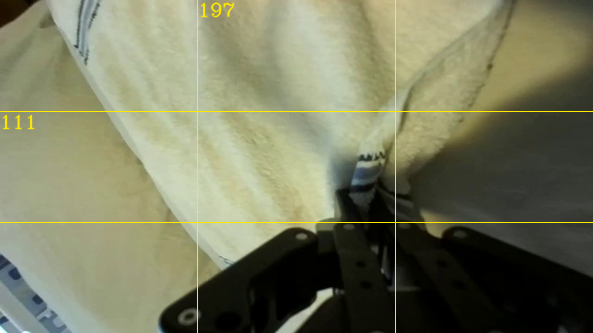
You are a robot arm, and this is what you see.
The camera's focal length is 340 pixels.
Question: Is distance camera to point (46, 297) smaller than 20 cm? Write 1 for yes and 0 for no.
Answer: 0

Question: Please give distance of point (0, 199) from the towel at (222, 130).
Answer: About 45.9 cm, straight-line.

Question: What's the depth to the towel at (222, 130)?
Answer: Somewhere near 21.1 cm.

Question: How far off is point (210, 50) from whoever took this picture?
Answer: It's roughly 18.9 cm from the lens.

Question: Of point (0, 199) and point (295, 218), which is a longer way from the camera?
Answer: Point (0, 199) sits farther back.

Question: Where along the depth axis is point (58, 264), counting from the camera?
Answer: It's 48.0 cm away.

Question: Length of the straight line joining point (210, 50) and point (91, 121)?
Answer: They're about 29.2 cm apart.

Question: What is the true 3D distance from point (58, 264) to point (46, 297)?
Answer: Straight line: 11.4 cm.

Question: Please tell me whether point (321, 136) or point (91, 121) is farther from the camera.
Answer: Point (91, 121) is further.

